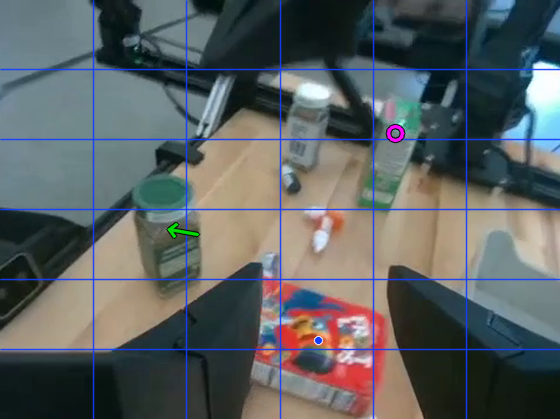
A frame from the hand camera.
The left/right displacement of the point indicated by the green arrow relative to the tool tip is 0.109 metres left.
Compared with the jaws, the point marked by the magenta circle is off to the right.
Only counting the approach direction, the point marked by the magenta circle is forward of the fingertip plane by 0.319 metres.
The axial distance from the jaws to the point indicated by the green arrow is 0.174 metres.
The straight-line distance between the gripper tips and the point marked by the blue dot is 0.201 metres.
